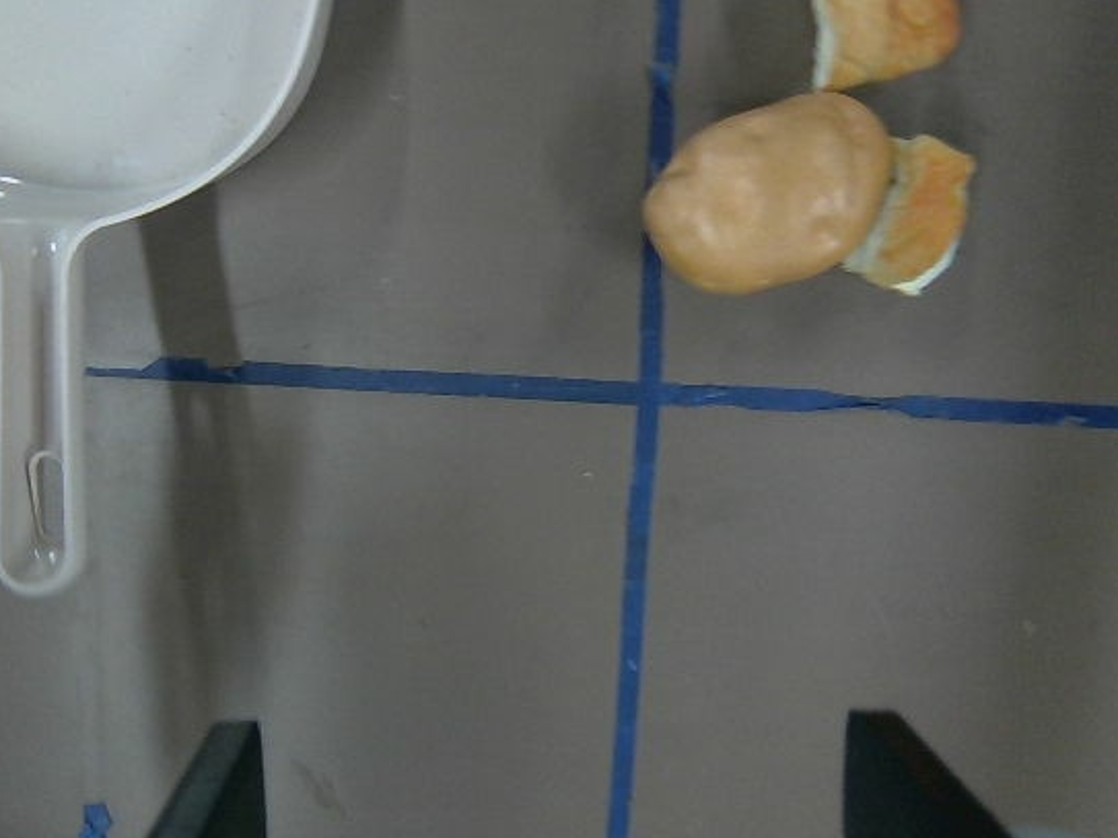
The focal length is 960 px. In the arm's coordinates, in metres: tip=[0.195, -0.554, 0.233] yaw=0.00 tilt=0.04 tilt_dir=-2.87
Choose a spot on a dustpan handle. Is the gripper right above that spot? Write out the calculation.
Dustpan handle: pixel (40, 291)
Going straight down, the gripper lands at: (528, 453)
Offset right in the image ~ -0.172 m
Offset up in the image ~ 0.075 m
Image right, in the arm's axes = (cos(yaw), sin(yaw)) = (cos(0.00), sin(0.00)) = (1.000, 0.000)
Image up, in the arm's axes = (-sin(yaw), cos(yaw)) = (0.000, 1.000)
Move = offset right * image right + offset up * image up = -0.172 * (1.000, 0.000) + 0.075 * (0.000, 1.000) = (-0.172, 0.075) m
Target = tip + move = (0.195, -0.554) + (-0.172, 0.075) = (0.023, -0.479) m
Length of the move = sqrt((-0.172)**2 + 0.075**2) = 0.188 m
Lined up (within 0.02 m)? 0.188 >= 0.02, so no
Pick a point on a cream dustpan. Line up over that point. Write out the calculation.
Cream dustpan: pixel (44, 68)
Going straight down, the gripper lands at: (528, 453)
Offset right in the image ~ -0.195 m
Offset up in the image ~ 0.166 m
Image right, in the arm's axes = (cos(yaw), sin(yaw)) = (cos(0.00), sin(0.00)) = (1.000, 0.000)
Image up, in the arm's axes = (-sin(yaw), cos(yaw)) = (0.000, 1.000)
Move = offset right * image right + offset up * image up = -0.195 * (1.000, 0.000) + 0.166 * (0.000, 1.000) = (-0.195, 0.166) m
Target = tip + move = (0.195, -0.554) + (-0.195, 0.166) = (0.000, -0.388) m
Length of the move = sqrt((-0.195)**2 + 0.166**2) = 0.256 m
Lined up before the move (within 0.02 m)? 0.256 >= 0.02, so no
